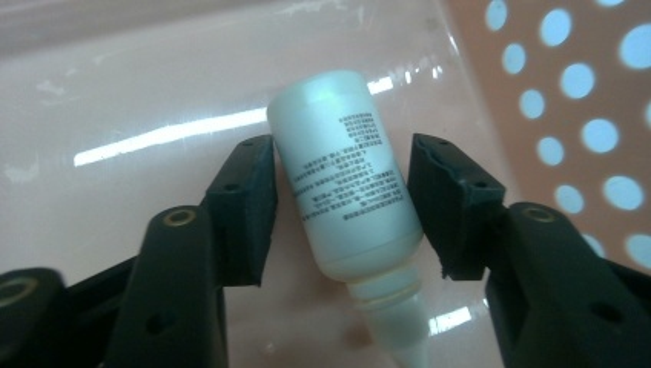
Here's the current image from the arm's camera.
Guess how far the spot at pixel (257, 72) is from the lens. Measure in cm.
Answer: 11.4 cm.
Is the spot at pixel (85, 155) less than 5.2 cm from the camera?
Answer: Nope.
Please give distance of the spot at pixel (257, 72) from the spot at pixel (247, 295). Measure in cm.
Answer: 7.4 cm.
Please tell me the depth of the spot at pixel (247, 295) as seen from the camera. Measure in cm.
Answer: 10.4 cm.
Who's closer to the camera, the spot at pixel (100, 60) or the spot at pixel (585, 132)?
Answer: The spot at pixel (585, 132).
